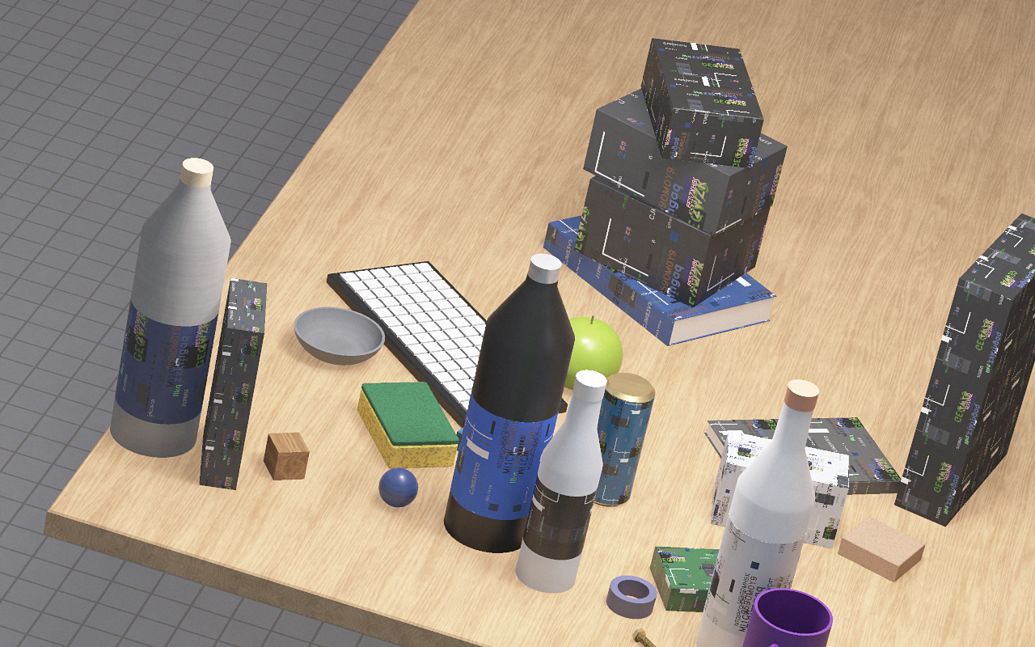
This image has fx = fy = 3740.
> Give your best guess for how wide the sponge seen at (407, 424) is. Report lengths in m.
Roughly 0.09 metres.
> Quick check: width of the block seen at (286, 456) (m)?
Roughly 0.04 metres.
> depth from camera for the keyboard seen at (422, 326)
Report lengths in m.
Roughly 4.03 metres.
